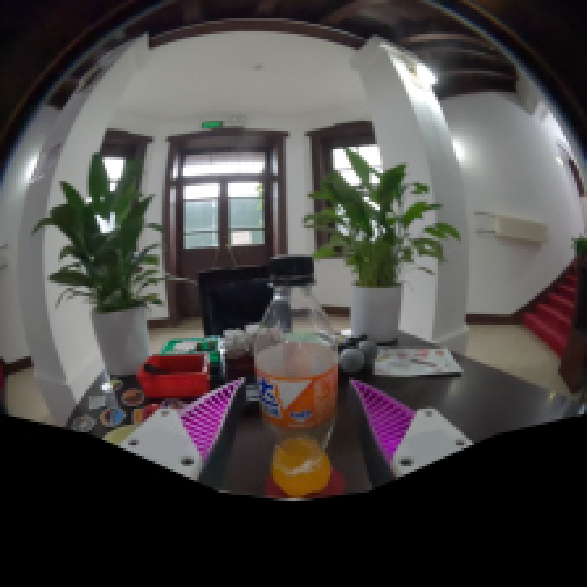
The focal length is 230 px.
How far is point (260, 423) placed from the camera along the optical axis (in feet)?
1.025

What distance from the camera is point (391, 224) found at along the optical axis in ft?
1.992

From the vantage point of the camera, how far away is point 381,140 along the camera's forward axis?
1267 millimetres

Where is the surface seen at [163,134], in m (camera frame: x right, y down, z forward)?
(-2.081, -2.495, 2.486)

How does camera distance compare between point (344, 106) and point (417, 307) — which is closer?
point (417, 307)

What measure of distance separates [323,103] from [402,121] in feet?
7.462

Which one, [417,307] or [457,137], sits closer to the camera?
[417,307]

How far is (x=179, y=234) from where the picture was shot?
3.134 metres

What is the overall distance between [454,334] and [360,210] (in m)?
1.105

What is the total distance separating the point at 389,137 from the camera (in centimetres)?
118.6

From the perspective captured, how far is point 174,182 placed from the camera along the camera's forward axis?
111.27 inches

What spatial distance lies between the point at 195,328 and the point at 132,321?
275.5cm

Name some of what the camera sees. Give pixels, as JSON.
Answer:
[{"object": "clear bottle", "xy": [294, 368]}, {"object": "table", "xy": [486, 394]}]

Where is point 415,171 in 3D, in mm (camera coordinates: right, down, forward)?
(706, -707, 1066)

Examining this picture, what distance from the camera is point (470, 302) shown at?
7.682 feet

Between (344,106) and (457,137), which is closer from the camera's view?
(457,137)

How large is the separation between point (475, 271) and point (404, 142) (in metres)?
2.107

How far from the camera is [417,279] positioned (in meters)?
1.190
